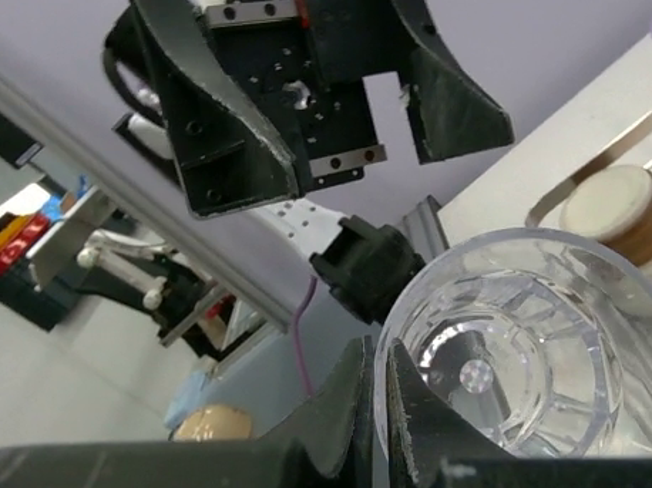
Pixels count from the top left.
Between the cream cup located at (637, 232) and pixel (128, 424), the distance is 2.7 m.
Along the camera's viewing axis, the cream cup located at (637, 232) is 0.3 m out.
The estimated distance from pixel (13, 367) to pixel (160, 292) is 1.2 m.
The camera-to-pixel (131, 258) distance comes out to 1.6 m.
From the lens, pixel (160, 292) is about 1.6 m away.
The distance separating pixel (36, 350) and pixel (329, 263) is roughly 2.4 m.
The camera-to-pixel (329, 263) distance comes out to 0.5 m.
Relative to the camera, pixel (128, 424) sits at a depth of 2.6 m.
